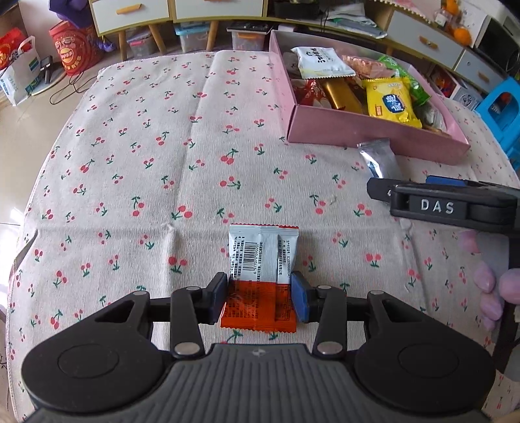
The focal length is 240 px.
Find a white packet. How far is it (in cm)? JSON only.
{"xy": [262, 252], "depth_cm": 15.4}
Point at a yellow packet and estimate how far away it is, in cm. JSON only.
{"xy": [389, 100], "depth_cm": 21.4}
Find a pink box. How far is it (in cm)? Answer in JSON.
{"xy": [305, 124], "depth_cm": 19.8}
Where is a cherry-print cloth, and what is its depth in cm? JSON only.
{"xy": [174, 149], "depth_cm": 21.2}
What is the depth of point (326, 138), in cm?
21.4
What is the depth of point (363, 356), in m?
0.054
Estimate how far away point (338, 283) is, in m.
0.166
